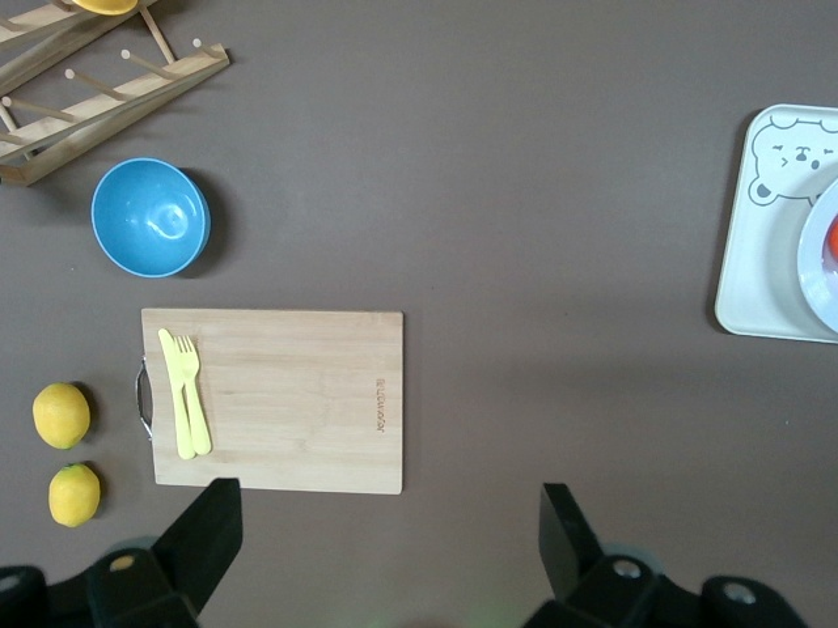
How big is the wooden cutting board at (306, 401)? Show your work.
Actual span ≈ 32.1 cm
Edge pixels: (154, 398), (401, 403)
Span in the image = √((401 − 154)² + (403 − 398)²) = 247 px
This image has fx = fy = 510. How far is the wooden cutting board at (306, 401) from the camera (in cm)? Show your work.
Distance from the camera = focal length × actual span / span in the image = 510 × 32.1 / 247 = 66.3 cm
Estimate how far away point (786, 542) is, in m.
0.66
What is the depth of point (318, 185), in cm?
61.2
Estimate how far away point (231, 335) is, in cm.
63.4
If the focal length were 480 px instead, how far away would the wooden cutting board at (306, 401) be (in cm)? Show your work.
Distance from the camera = focal length × actual span / span in the image = 480 × 32.1 / 247 = 62.4 cm
